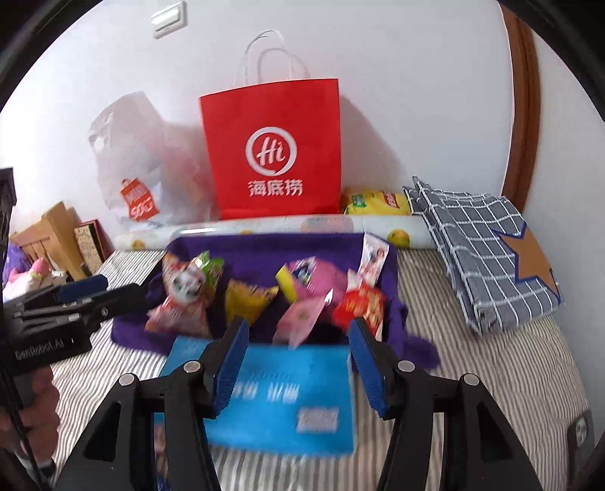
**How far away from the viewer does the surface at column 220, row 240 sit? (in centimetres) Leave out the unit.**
37.1

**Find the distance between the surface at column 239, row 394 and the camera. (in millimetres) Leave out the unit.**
140

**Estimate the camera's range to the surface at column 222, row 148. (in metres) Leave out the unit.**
0.348

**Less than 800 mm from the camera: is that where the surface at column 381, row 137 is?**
Yep

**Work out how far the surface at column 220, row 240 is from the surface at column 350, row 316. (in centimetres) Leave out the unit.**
26.2

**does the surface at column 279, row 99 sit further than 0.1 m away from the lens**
Yep

